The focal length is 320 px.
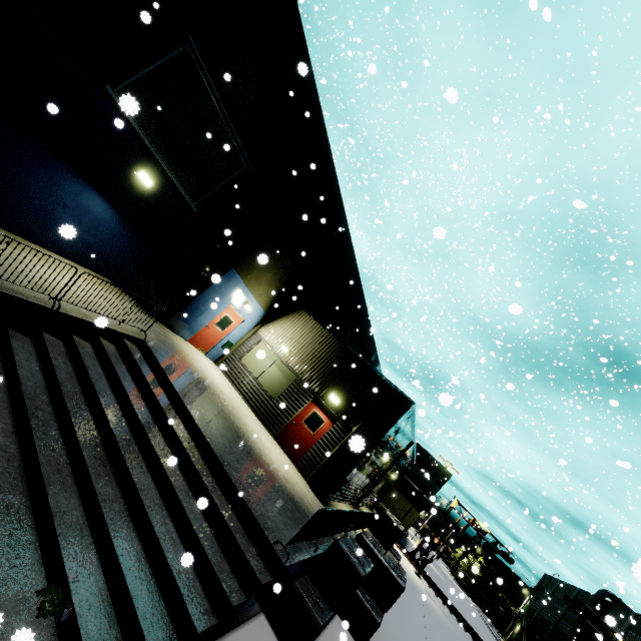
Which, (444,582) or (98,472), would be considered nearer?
(98,472)

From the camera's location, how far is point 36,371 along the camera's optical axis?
6141 mm

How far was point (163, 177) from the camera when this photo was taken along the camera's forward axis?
10062mm

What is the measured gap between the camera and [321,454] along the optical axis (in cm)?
1259

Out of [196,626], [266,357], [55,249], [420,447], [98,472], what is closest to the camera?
[196,626]

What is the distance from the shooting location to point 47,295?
23.4ft

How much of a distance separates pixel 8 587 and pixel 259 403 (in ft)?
36.1

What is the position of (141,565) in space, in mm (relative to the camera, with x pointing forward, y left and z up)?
(4379, 2443, -3346)

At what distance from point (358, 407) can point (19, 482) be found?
1053 centimetres

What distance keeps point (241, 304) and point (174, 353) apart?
16.2ft

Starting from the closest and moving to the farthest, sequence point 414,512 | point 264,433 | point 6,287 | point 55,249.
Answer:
point 6,287, point 55,249, point 264,433, point 414,512

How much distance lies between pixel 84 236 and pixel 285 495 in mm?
9465

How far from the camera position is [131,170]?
9.40 metres

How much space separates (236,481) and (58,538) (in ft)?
9.75

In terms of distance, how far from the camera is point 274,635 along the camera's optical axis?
6.21 meters

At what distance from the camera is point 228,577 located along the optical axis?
4844 mm

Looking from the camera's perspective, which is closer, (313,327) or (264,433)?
(264,433)

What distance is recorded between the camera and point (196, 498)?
228 inches

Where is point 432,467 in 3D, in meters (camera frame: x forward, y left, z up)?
(44.47, -15.49, -20.36)

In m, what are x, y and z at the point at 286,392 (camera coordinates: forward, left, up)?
(14.30, 1.50, -3.19)

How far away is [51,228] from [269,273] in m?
7.98

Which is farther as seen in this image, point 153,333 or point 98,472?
point 153,333

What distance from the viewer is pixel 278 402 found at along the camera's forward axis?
14141 mm
